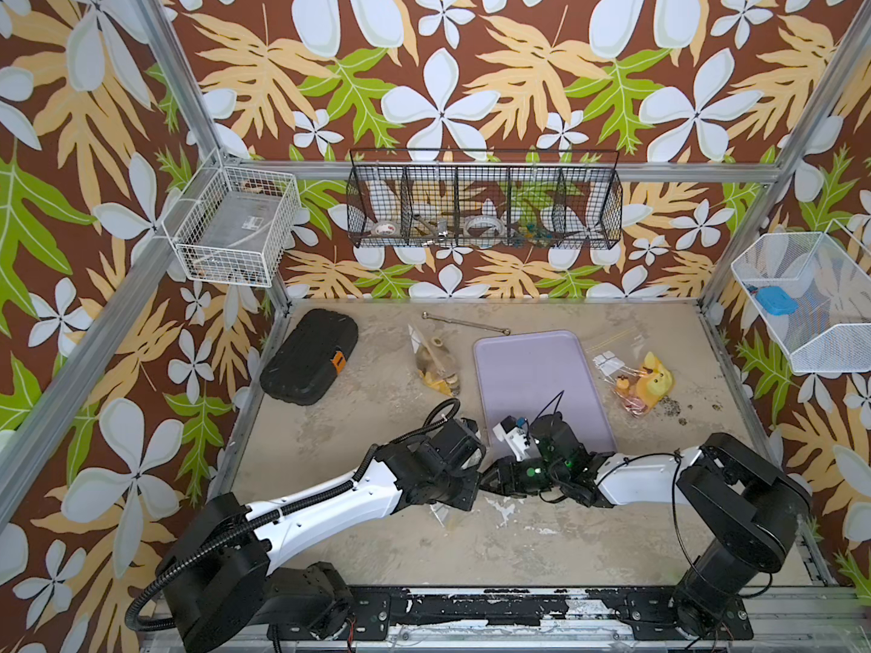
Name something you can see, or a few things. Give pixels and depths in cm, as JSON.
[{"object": "black hard case", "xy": [316, 350], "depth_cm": 104.8}, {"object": "black base mounting rail", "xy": [351, 609], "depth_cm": 76.5}, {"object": "ziploc bag with brown items", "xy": [435, 363], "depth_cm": 91.9}, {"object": "black wire basket", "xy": [459, 199], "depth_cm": 99.0}, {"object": "blue object in basket", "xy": [774, 300], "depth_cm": 86.7}, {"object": "metal rod tool", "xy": [426, 315], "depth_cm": 120.0}]
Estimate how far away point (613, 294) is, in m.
1.261
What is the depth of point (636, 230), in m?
1.093
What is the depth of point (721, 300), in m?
1.225
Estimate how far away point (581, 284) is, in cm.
123.2
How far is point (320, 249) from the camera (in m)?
1.135
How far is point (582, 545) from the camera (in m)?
0.835
